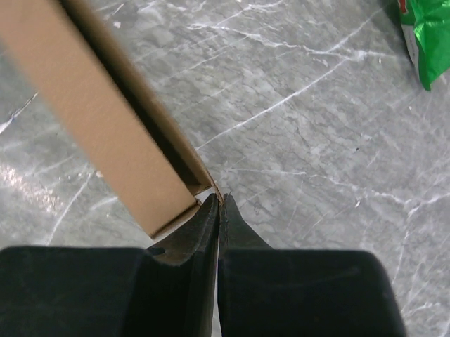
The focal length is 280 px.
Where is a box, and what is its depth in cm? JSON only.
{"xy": [55, 38], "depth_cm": 12.8}
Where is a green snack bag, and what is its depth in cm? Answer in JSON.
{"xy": [424, 17], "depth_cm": 31.2}
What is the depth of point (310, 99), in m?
0.321
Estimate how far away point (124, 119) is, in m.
0.135
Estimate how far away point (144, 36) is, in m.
0.267
